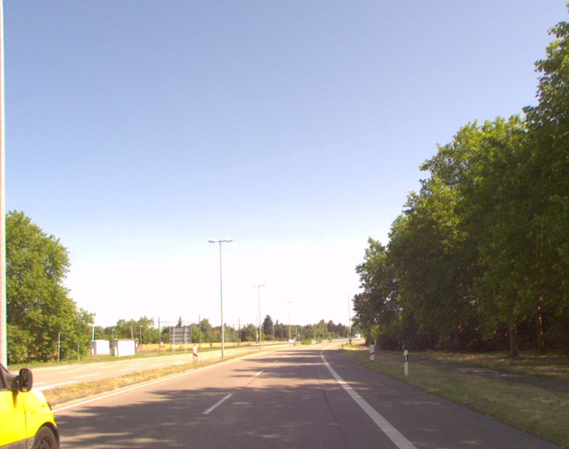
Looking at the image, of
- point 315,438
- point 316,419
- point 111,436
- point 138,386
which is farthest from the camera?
point 138,386

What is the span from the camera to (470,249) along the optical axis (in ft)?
107

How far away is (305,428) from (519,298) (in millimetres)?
16677

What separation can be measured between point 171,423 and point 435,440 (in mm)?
4885

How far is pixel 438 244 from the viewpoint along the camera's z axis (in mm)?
32837

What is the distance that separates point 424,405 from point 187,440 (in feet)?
19.6

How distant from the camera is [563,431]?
716 cm

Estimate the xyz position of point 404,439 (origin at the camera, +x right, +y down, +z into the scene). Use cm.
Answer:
(183, 319, 715)

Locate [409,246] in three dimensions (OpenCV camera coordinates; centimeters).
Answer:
(856, 157, 3452)

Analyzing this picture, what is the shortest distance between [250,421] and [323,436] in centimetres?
212

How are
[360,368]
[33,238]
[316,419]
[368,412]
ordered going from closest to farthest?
[316,419]
[368,412]
[360,368]
[33,238]

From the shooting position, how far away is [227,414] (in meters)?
9.94

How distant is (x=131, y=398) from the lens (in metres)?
13.4

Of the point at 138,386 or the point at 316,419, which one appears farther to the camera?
the point at 138,386

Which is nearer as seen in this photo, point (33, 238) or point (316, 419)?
point (316, 419)

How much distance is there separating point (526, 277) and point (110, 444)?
17.1 meters

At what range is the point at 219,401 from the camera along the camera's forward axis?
12.2 metres

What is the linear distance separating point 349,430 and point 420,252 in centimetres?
2726

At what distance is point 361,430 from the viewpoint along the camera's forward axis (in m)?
7.97

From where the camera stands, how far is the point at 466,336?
49132mm

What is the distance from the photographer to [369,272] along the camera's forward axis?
65.0 meters

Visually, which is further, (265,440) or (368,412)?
(368,412)

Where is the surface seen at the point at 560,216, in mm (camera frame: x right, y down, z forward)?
(10946, -249, 20379)
